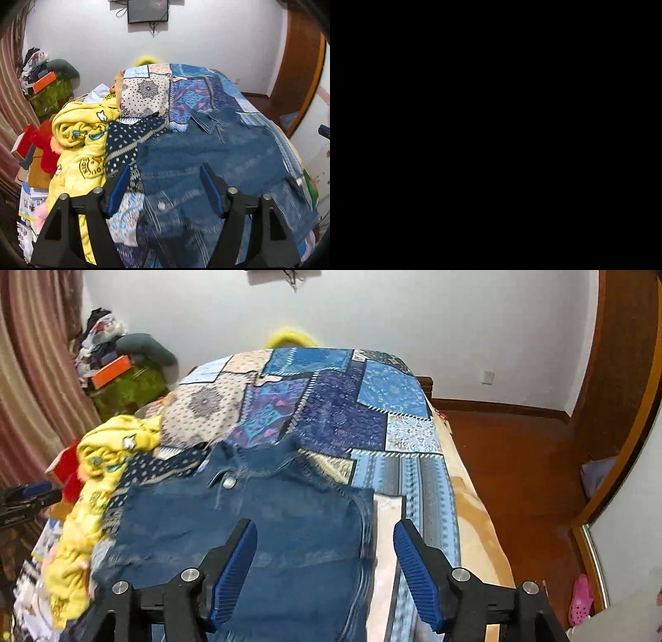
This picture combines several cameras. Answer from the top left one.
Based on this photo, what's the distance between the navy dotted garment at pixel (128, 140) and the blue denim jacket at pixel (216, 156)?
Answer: approximately 10.3 inches
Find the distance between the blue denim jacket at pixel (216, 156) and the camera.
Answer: approximately 12.7 inches
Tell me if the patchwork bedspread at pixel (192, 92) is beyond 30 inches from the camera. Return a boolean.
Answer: false
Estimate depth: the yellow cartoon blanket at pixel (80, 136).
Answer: approximately 13.5 inches
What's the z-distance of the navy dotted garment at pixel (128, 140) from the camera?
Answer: approximately 14.8 inches
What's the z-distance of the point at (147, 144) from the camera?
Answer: approximately 13.7 inches
